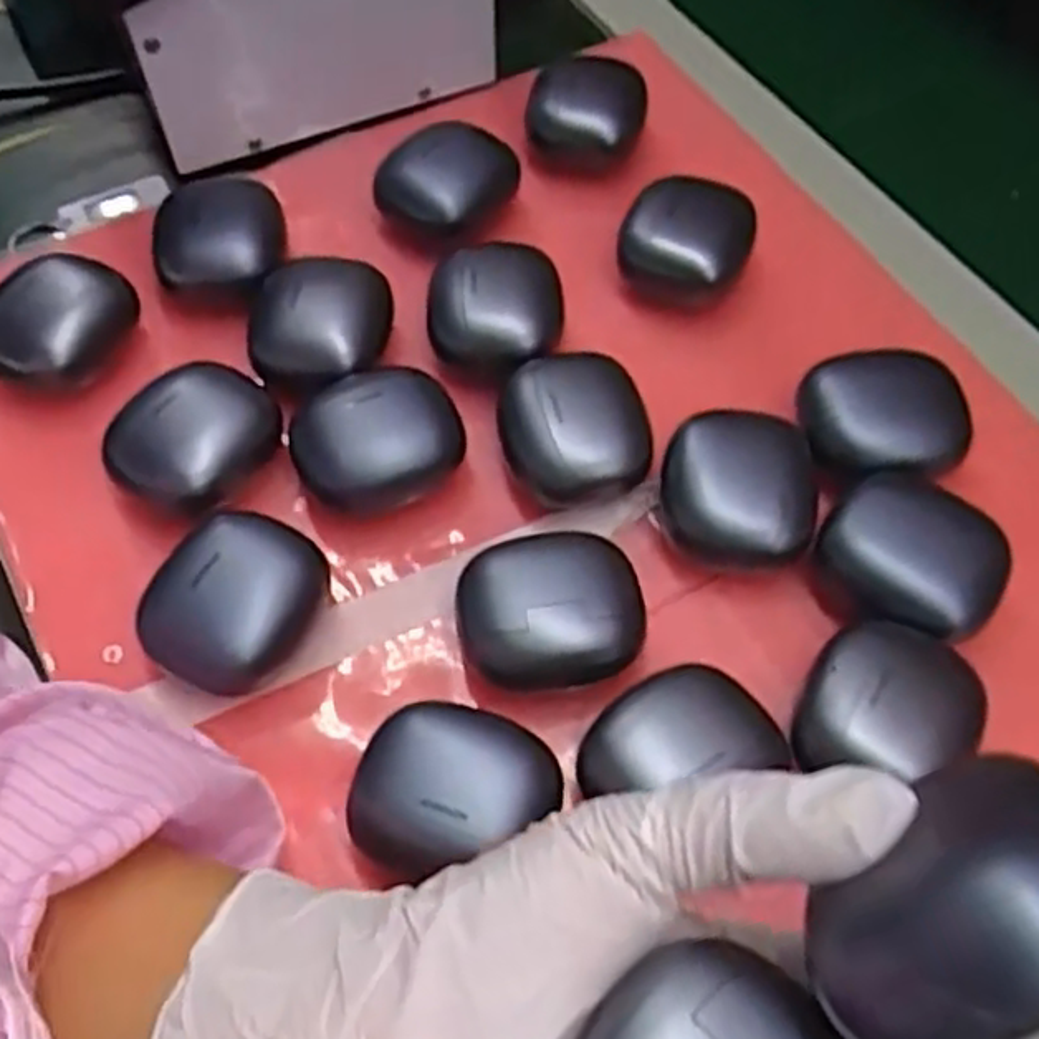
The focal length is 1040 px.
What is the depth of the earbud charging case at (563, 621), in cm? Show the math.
Endpoints: (455, 612), (646, 612)
Physical size ≈ 6.0 cm
Apparent size = 646 − 455 = 191 px
Distance from the camera = focal length × physical size ÷ apparent size = 1040 × 6.0 ÷ 191 = 32.7 cm
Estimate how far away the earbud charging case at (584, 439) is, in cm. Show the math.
Endpoints: (498, 430), (651, 430)
Physical size ≈ 5.4 cm
Apparent size = 651 − 498 = 153 px
Distance from the camera = focal length × physical size ÷ apparent size = 1040 × 5.4 ÷ 153 = 36.7 cm
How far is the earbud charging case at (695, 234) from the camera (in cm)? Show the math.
Endpoints: (618, 234), (755, 234)
Physical size ≈ 5.4 cm
Apparent size = 755 − 618 = 137 px
Distance from the camera = focal length × physical size ÷ apparent size = 1040 × 5.4 ÷ 137 = 41.0 cm
